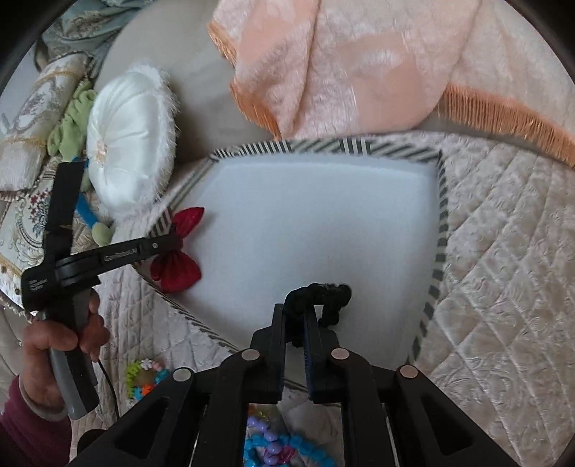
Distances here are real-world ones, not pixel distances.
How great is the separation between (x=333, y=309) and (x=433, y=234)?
0.109 meters

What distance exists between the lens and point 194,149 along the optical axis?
0.464 metres

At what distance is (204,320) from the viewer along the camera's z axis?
19.7 cm

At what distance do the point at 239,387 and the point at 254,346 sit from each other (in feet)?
0.094

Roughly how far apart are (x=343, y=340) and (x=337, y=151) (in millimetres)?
198

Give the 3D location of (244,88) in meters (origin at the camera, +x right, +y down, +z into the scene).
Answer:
(-0.067, -0.250, 0.258)

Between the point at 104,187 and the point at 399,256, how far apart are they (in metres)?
0.594

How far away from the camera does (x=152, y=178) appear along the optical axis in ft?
1.176

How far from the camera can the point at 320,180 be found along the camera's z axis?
0.783ft

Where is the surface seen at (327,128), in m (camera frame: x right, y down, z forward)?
(0.056, -0.189, 0.289)

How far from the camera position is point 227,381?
2.55 inches

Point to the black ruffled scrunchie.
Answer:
(323,292)

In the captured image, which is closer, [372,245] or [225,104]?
[372,245]

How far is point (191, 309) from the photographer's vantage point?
8.29 inches

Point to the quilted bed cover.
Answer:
[504,251]

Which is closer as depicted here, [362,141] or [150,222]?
[362,141]

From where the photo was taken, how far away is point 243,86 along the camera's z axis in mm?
254

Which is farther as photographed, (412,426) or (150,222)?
(150,222)

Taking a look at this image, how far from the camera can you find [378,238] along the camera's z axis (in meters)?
0.176
